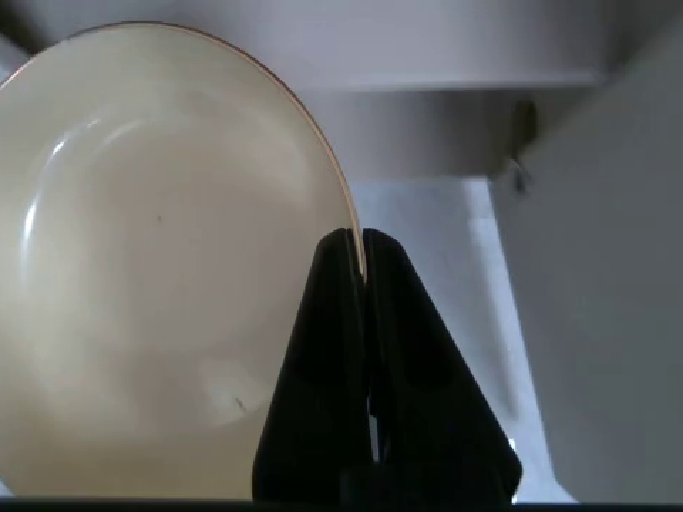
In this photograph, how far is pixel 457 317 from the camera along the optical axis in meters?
0.742

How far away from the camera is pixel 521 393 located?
0.741 metres

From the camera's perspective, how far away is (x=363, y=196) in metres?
0.744

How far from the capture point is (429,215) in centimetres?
75.1

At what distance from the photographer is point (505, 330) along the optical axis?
2.417ft

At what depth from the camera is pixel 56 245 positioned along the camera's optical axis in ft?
0.581

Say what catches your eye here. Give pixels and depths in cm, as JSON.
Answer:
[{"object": "shallow dish", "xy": [141, 270], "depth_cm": 17.7}]

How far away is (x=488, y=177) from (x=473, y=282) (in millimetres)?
178

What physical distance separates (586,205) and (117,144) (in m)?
0.382

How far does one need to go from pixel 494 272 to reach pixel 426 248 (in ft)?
0.369

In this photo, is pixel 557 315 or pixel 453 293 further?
pixel 453 293

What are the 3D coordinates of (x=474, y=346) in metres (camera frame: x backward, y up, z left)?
(-0.737, -0.141, -0.207)

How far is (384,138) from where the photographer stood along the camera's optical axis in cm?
65.4

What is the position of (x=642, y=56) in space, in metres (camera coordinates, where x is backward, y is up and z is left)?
(-0.310, 0.132, -0.198)

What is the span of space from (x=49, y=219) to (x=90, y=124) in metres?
0.042

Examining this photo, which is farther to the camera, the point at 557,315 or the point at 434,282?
the point at 434,282

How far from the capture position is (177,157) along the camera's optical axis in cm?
17.1
